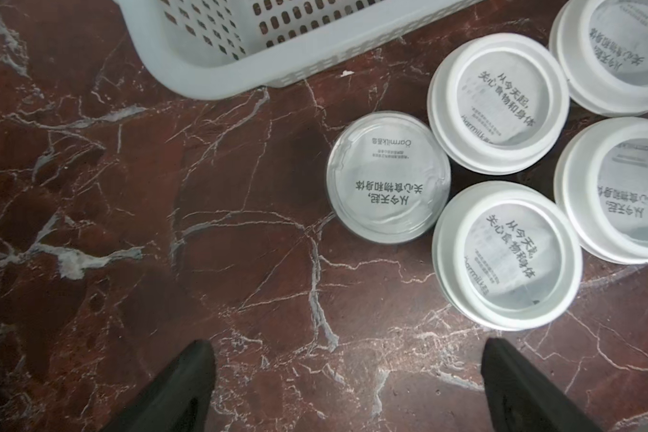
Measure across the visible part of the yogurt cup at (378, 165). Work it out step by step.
True size ≈ 7.2 cm
Edge pixels: (351, 123), (422, 233)
Apparent size = √((422 - 351)² + (233 - 123)²) = 131 px
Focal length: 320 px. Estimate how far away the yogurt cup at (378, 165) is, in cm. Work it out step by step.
Depth = focal length · true size / apparent size = 320 · 7.2 / 131 = 17.6 cm
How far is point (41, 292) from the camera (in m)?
0.244
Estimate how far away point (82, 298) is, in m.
0.242
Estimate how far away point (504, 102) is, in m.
0.177
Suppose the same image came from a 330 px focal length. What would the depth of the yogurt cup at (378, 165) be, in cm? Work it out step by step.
Depth = focal length · true size / apparent size = 330 · 7.2 / 131 = 18.1 cm
